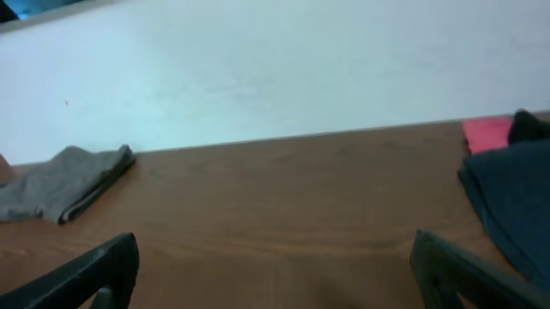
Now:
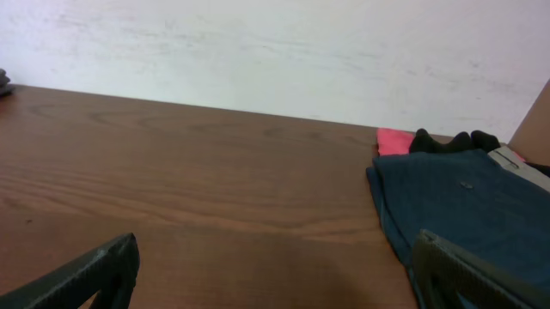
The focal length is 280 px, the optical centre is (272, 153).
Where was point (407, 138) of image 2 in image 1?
[503, 125]
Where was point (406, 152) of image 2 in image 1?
[504, 144]
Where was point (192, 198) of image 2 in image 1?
[288, 230]
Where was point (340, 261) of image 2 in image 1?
hidden
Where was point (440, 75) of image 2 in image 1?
[532, 44]
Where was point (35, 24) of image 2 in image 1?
[142, 104]
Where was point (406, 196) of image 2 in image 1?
[511, 198]
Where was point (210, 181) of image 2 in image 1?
[299, 211]
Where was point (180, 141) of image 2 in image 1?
[266, 176]
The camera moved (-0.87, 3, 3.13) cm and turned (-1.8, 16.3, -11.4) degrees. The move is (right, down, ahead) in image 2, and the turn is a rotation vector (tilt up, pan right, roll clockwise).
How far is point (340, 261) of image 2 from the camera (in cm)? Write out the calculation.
Match in image 1: hidden, so can't triangulate
Estimated depth: about 30.3 cm
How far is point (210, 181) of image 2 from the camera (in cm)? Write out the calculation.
Match in image 1: (299, 211)
Lens distortion: small
Without the rotation = (299, 211) rotated by (1.8, -16.3, 11.4) degrees = (208, 199)
Parallax in y = 199 - 181 = 18 px
Pixels from centre = 199 - 153 = 46 px
Depth = (focal length * move down - pixels from centre * move ahead) / parallax = (280 * 3 - 46 * 3.13) / 18 = (840 - 143.98) / 18 = 696.02 / 18 = 38.7 cm
